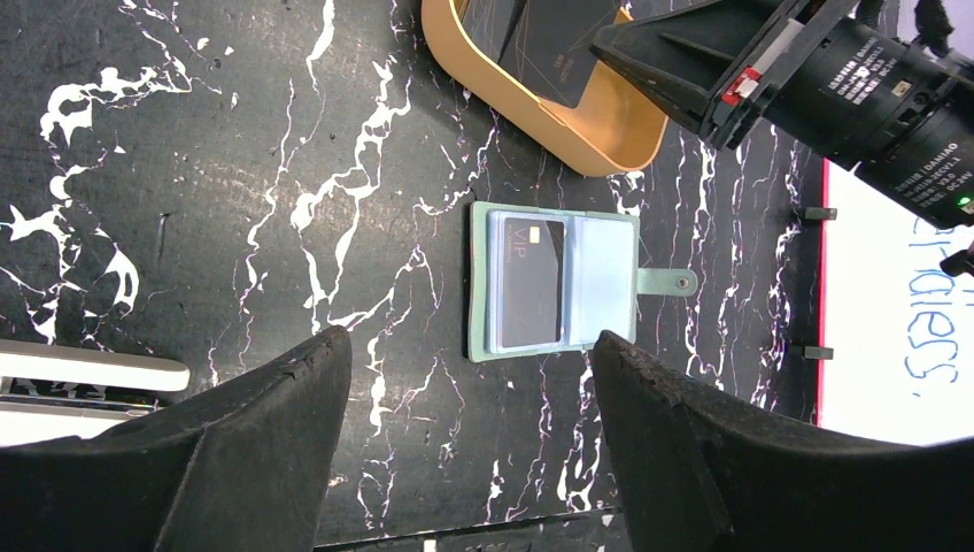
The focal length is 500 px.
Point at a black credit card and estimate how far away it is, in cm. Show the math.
Location: (532, 236)
Edges: (529, 344), (534, 220)
Size in pixels = sqrt((534 - 529)^2 + (344 - 220)^2) = 124 px
True size: about 8.4 cm
Distance from the camera = focal length * true size / size in pixels = 500 * 8.4 / 124 = 33.9 cm
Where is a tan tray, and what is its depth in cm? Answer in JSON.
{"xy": [586, 143], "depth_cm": 32.0}
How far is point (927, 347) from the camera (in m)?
0.514
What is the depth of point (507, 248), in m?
0.326
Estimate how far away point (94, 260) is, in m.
0.220
